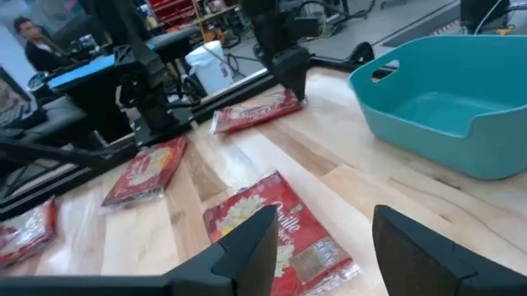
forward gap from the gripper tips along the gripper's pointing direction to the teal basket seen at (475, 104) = 27 centimetres
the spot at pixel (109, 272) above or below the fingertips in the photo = Below
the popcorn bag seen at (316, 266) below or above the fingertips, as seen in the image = Below
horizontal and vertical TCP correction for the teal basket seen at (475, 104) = Right: 21 centimetres, up: 0 centimetres
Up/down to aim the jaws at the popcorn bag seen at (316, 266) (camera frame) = Down
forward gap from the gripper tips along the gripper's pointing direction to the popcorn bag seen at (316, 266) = 10 centimetres
